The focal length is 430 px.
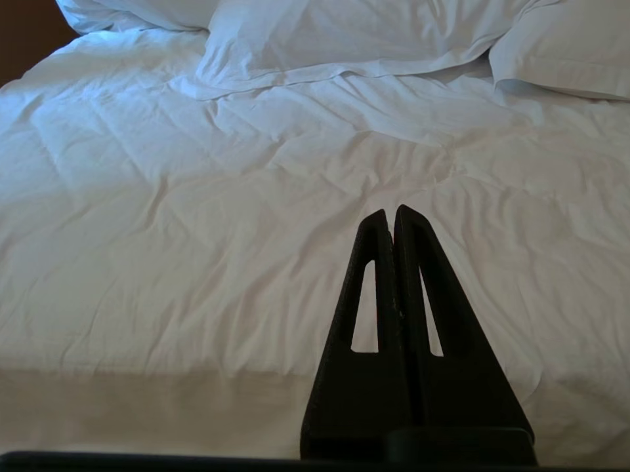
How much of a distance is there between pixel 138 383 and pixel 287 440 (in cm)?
18.4

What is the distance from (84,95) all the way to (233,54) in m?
0.323

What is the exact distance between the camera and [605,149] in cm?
64.6

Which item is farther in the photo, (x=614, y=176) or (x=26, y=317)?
(x=614, y=176)

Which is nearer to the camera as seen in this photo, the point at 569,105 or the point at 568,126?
the point at 568,126

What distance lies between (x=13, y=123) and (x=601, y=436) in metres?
1.067

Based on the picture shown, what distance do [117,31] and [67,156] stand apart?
631 mm

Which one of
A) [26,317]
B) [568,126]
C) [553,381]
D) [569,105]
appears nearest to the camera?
[553,381]

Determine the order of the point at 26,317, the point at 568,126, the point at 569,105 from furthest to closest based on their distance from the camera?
1. the point at 569,105
2. the point at 568,126
3. the point at 26,317

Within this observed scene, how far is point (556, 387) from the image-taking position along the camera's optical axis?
1.347ft

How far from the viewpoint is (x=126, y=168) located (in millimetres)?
713

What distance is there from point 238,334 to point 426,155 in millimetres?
417

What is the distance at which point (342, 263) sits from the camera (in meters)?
0.514

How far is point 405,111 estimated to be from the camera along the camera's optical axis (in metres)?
0.789

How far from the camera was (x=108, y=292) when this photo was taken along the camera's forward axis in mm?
527

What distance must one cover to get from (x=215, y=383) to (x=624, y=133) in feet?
2.488

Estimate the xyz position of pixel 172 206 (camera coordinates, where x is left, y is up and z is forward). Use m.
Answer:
(0.203, 0.043, 0.629)

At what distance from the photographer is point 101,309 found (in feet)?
1.687

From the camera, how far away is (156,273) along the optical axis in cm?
53.9

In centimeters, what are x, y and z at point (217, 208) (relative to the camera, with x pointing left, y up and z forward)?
(13.7, 4.0, 61.7)

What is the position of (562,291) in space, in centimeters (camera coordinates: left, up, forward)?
(-28.6, -6.4, 45.7)

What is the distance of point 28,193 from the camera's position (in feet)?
2.228
